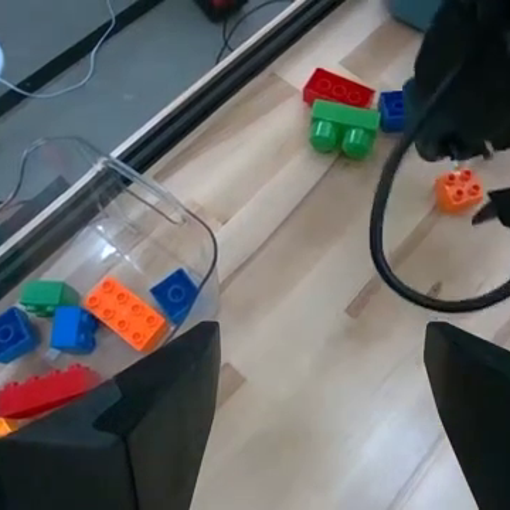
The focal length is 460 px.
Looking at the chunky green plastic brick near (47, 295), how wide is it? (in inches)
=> 1.1 inches
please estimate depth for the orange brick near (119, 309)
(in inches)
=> 14.4 inches
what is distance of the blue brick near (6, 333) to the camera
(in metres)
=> 0.361 metres
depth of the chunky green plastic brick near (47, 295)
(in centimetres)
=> 35.4 centimetres
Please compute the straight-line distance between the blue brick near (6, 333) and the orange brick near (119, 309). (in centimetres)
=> 9.2 centimetres
